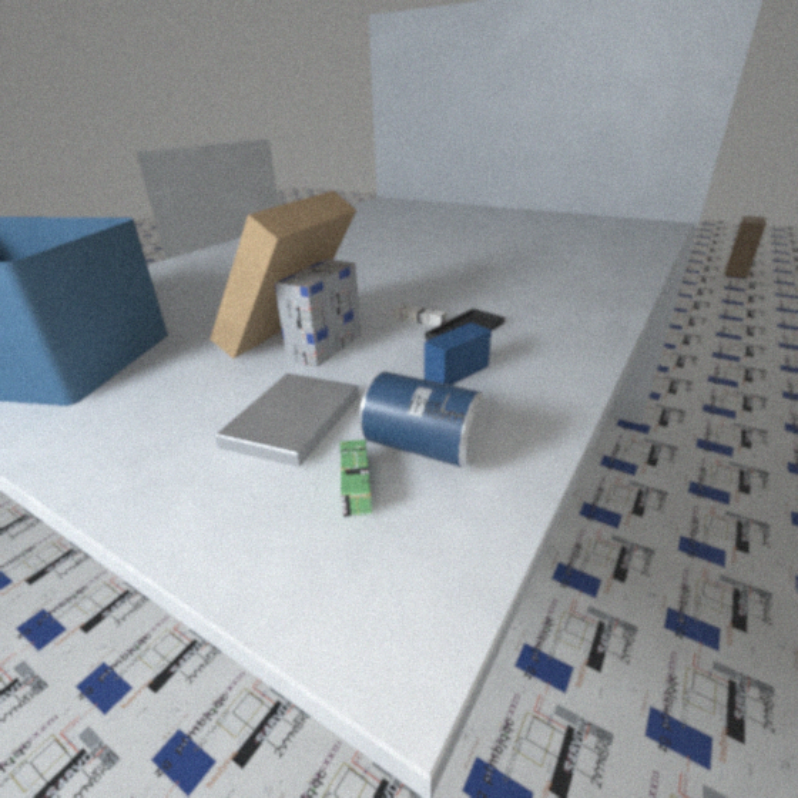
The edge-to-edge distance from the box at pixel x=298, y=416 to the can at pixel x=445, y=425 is 5 centimetres.
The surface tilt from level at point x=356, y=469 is 0 degrees.
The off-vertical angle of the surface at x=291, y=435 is 90 degrees.
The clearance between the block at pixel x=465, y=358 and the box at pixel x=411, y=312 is 11 centimetres.
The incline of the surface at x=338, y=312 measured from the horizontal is 90 degrees.
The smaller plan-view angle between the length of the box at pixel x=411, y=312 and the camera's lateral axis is 28 degrees.
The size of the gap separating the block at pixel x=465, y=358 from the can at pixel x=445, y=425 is 8 centimetres.
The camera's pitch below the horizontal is 32 degrees.
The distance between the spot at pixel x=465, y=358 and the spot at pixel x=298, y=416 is 22 centimetres.
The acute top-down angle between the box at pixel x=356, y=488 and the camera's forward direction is 5 degrees.
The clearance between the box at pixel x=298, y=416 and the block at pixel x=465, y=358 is 9 centimetres.
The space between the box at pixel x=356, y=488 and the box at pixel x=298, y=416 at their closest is 4 centimetres.
